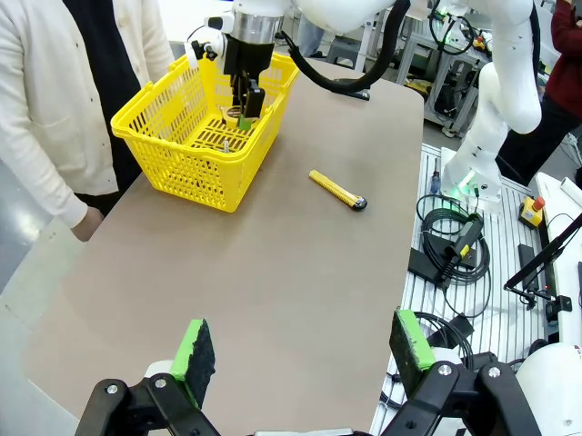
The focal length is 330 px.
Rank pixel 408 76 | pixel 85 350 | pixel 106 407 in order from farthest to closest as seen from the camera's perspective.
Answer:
pixel 408 76 > pixel 85 350 > pixel 106 407

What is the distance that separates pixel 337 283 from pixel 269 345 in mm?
165

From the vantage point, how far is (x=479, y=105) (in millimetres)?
792

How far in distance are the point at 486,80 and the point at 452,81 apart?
2.083m

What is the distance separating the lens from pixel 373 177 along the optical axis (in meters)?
0.737

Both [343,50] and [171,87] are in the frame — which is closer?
[171,87]

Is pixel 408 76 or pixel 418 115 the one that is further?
pixel 408 76

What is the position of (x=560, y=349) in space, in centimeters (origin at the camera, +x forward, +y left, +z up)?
(29.3, -34.7, -16.4)

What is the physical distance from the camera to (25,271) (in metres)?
1.383

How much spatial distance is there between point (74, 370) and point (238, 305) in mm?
314

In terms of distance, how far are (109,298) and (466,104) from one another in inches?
100.68

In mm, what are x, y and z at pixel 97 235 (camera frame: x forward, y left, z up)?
(575, 379, -30)

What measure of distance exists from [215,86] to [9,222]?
5.962 ft

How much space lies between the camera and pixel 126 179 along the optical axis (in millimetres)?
761

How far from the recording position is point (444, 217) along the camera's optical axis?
87.5 cm

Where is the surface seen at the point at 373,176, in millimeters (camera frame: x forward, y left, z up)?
(739, -194, 102)

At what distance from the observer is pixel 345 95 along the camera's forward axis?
0.930 m

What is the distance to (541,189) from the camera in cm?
90.1

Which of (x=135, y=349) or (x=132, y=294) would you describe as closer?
(x=135, y=349)

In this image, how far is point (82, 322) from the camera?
0.475 m

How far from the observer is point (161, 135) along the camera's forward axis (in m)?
0.632

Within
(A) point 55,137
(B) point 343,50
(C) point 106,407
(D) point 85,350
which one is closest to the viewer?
(C) point 106,407

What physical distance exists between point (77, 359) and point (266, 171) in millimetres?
536
